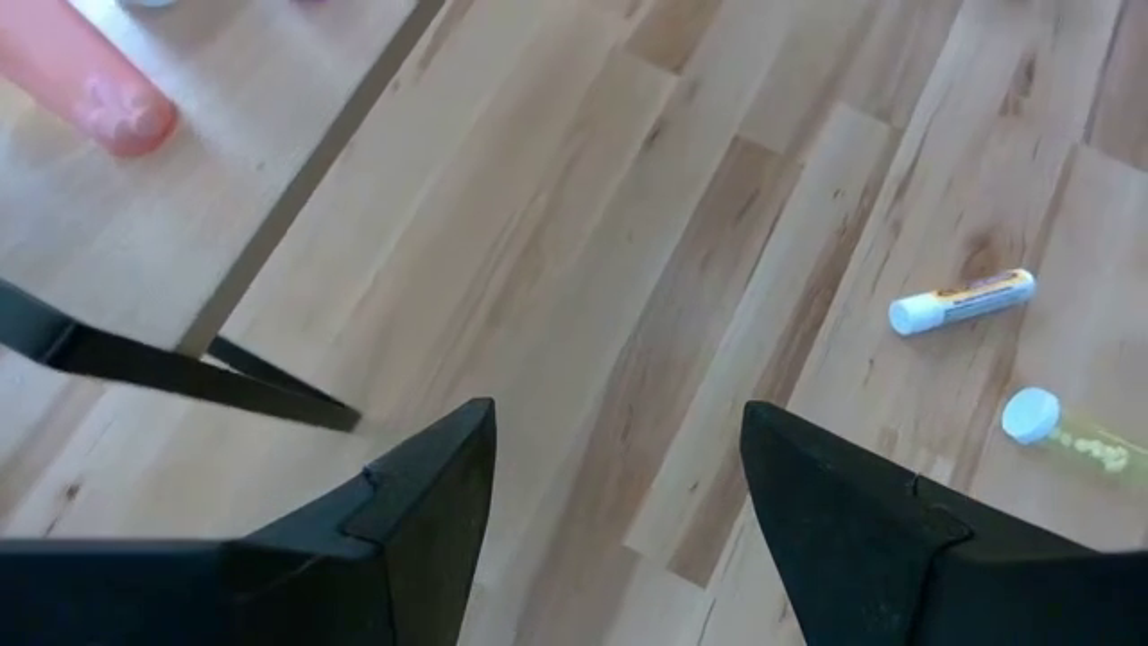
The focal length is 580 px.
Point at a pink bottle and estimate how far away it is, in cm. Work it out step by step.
Pixel: (61, 61)
Edge pixels: (52, 111), (105, 40)
Size in pixels = sqrt((105 - 52)**2 + (111 - 40)**2) = 89 px
Actual size ~ 2.3 cm
Depth = focal length * actual size / size in pixels = 580 * 2.3 / 89 = 15.0 cm
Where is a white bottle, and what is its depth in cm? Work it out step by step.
Pixel: (939, 307)
Edge pixels: (889, 320), (1033, 283)
Size in pixels = sqrt((1033 - 889)**2 + (320 - 283)**2) = 149 px
Actual size ~ 7.4 cm
Depth = focal length * actual size / size in pixels = 580 * 7.4 / 149 = 28.8 cm
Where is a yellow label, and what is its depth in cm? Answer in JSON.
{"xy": [1007, 279], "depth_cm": 29.6}
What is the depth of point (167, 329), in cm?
15.1
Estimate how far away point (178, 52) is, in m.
0.172
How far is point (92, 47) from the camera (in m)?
0.144
